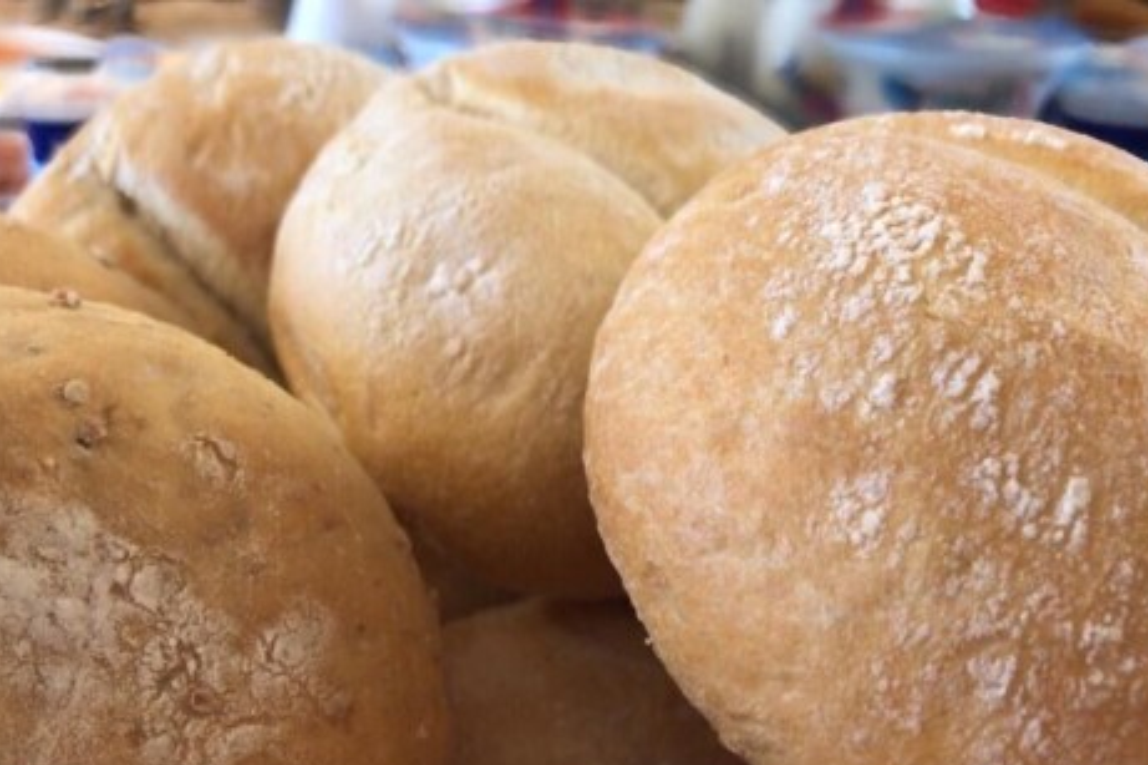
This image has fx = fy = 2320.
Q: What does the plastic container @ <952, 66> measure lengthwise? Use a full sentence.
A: Based on the photo, the length of the plastic container @ <952, 66> is estimated at 0.084 m.
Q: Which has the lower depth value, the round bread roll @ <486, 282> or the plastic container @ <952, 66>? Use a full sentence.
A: Checking the round bread roll @ <486, 282> against the plastic container @ <952, 66>, the one with less depth is the round bread roll.
